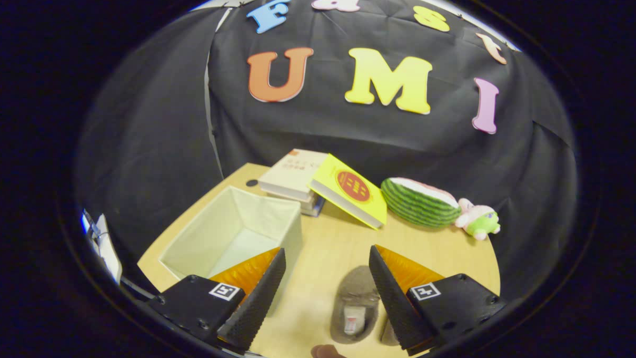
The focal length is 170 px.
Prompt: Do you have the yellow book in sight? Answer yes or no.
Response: yes

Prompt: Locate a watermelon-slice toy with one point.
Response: (419, 202)

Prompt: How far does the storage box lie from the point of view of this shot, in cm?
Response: 38.5

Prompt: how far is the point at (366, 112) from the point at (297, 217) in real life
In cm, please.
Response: 52.8

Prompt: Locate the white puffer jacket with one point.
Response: no white puffer jacket in view

